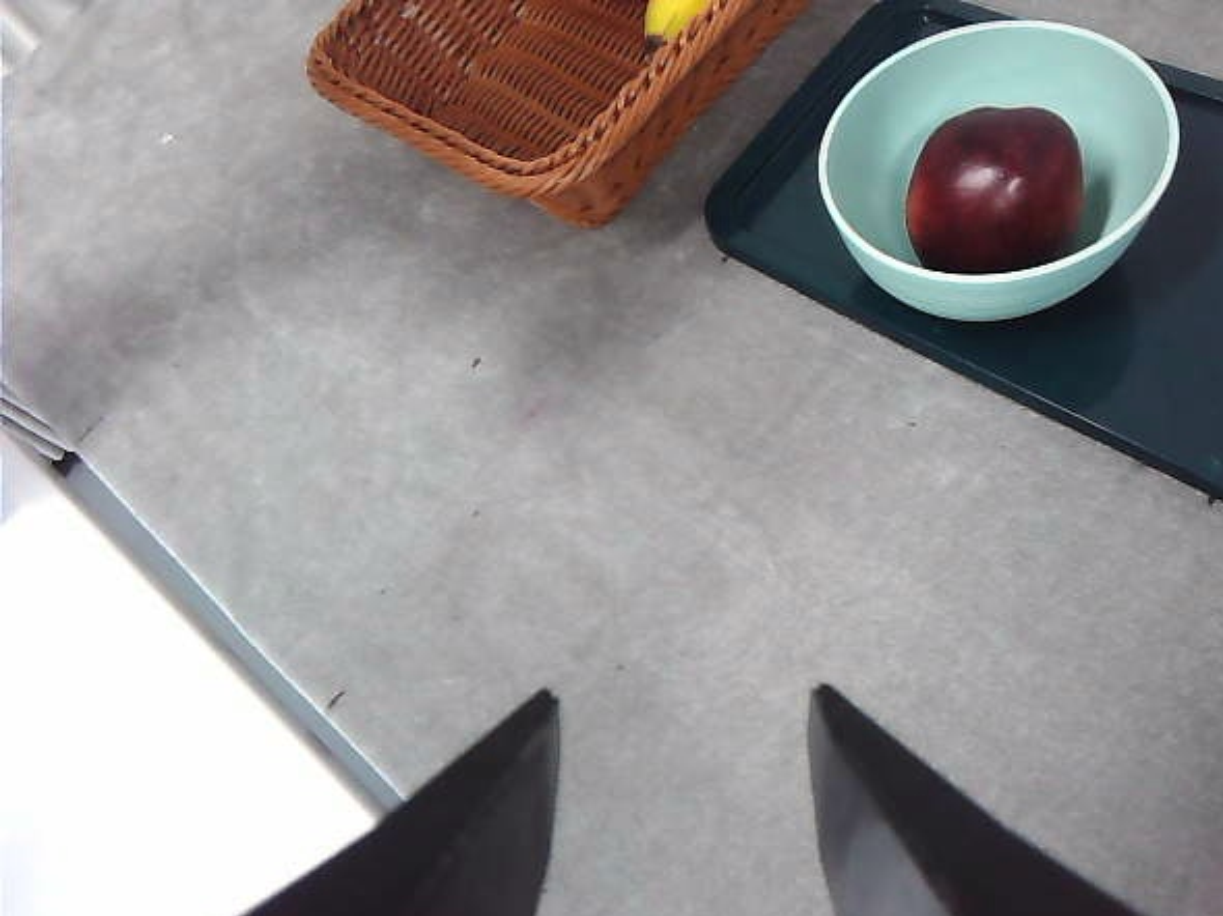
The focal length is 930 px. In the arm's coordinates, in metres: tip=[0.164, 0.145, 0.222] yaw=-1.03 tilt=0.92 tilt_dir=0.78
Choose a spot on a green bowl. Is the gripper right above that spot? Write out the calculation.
Green bowl: pixel (875, 170)
Spot straight below the gripper: (871, 897)
Offset right in the image ≈ 0.030 m
Offset up in the image ≈ 0.260 m
Image right, in the arm's axes = (cos(yaw), sin(yaw)) = (cos(-1.03), sin(-1.03)) = (0.515, -0.857)
Image up, in the arm's axes = (-sin(yaw), cos(yaw)) = (0.857, 0.515)
Move = offset right × image right + offset up × image up = 0.030 × (0.515, -0.857) + 0.260 × (0.857, 0.515) = (0.238, 0.108) m
Target = tip + move = (0.164, 0.145) + (0.238, 0.108) = (0.402, 0.253) m
Length of the move = √(0.238² + 0.108²) = 0.261 m
Lined up (within 0.02 m)? 0.261 ≥ 0.02, so no
